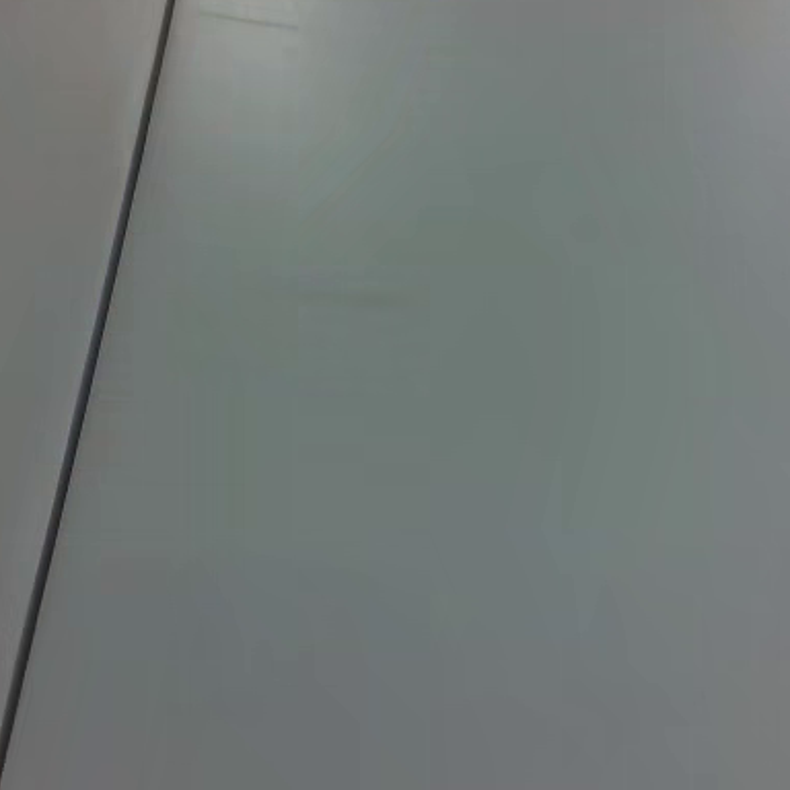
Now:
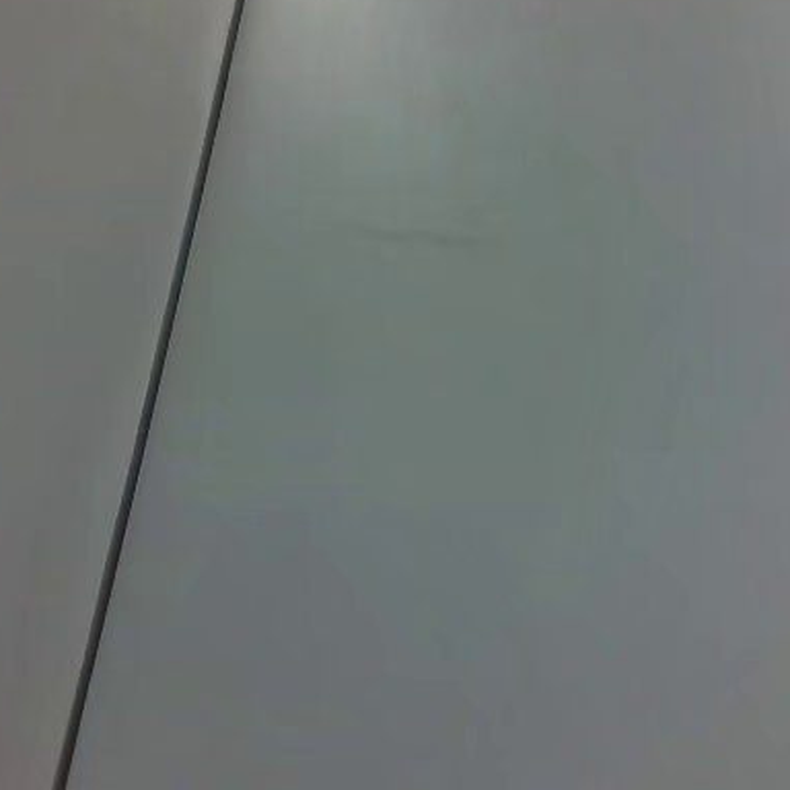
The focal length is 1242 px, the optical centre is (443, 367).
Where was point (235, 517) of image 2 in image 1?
[154, 578]
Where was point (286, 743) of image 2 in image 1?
out of view
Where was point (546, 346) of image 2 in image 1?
[457, 405]
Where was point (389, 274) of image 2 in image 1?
[306, 334]
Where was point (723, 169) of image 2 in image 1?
[625, 231]
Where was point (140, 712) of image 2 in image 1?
[60, 775]
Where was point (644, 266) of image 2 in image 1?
[551, 326]
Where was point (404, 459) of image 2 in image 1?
[320, 518]
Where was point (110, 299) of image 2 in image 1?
[29, 360]
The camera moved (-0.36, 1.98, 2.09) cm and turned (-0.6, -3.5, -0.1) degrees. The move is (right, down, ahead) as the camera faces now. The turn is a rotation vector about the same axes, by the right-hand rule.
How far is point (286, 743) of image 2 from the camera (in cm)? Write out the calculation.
Same point in image 1: out of view, so can't triangulate
Depth by eye ≈ 42.6 cm
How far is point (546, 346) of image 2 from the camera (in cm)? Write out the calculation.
Same point in image 1: (457, 405)
Lens distortion: small
With the camera's turn undone = (457, 405) rotated by (0.6, 3.5, 0.1) degrees = (533, 392)
Disparity in y = 392 − 346 = 46 px
Pixels from centre = 392 − 367 = 25 px
Depth = (focal length × move down − pixels from centre × move ahead) ÷ disparity = (1242 × 1.98 − 25 × 2.09) ÷ 46 = (2459.16 − 52.25) ÷ 46 = 2406.91 ÷ 46 = 52.3 cm
